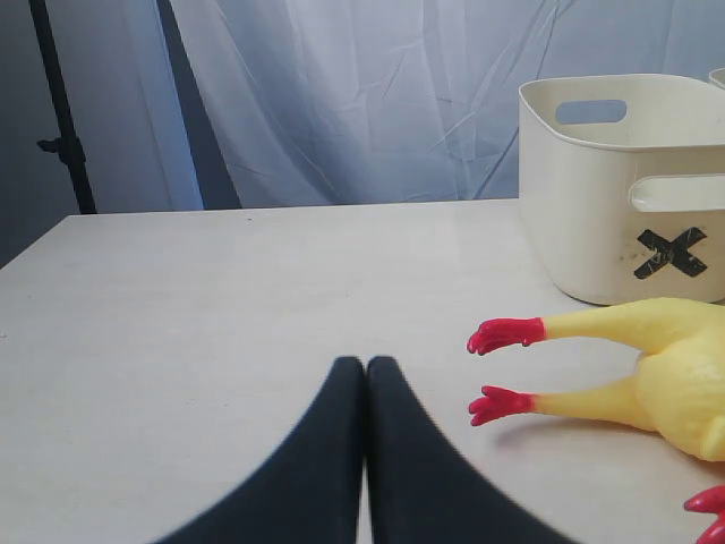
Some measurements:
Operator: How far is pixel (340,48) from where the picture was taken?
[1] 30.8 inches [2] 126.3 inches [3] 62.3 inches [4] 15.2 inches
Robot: 1
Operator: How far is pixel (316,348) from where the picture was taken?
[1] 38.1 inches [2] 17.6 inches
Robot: 2
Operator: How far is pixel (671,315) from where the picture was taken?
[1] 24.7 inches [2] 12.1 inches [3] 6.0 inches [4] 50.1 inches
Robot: 2
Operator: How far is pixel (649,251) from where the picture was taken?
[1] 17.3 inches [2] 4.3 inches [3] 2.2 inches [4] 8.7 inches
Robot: 1
